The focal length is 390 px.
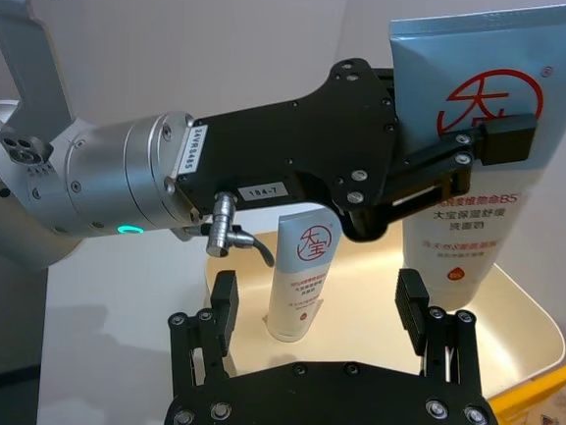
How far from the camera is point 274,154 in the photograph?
160mm

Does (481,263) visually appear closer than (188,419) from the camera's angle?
No

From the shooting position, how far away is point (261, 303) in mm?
468

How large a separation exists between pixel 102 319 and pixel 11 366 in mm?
790

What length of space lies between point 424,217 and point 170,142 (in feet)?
0.406

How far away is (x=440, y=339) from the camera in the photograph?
13.9 cm

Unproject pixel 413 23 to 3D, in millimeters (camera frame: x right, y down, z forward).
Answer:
(44, -64, 128)

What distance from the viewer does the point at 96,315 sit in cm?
44.2

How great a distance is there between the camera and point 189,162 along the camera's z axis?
0.172 m

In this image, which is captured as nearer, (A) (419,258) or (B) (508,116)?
(B) (508,116)

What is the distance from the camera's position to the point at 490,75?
0.131m

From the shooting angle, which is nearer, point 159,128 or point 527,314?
point 159,128

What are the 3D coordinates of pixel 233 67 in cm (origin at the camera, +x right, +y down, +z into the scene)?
(-8.6, -25.5, 67.3)

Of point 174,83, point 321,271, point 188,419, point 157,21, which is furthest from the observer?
point 174,83

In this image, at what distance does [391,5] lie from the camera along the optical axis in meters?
0.572

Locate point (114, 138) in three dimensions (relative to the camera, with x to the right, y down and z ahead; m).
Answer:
(-0.077, -0.034, 0.177)

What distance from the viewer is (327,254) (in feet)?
1.231

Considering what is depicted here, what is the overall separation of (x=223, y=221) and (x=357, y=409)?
3.30 inches

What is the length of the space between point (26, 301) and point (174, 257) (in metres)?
0.574

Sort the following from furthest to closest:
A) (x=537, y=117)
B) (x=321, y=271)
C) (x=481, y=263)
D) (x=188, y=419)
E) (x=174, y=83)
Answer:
(x=174, y=83), (x=321, y=271), (x=481, y=263), (x=537, y=117), (x=188, y=419)

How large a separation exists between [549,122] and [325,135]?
0.279ft

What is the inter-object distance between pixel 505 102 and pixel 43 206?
206mm

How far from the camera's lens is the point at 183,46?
2.045ft
